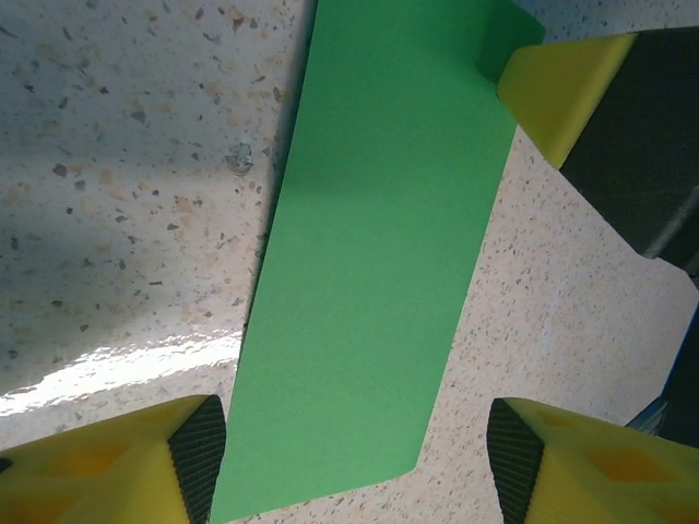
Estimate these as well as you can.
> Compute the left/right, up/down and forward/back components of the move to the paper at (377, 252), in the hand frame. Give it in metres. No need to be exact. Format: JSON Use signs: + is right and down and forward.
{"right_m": 0.01, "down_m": -0.01, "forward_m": 0.07}
